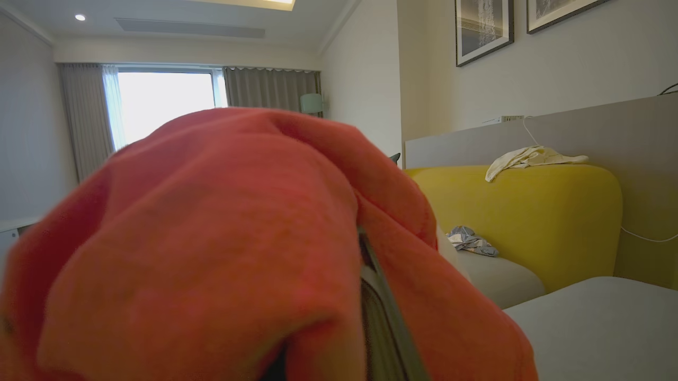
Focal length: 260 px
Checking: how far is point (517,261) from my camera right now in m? 0.85 m
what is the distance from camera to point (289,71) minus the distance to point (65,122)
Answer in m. 0.90 m
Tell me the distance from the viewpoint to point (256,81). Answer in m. 3.31 m
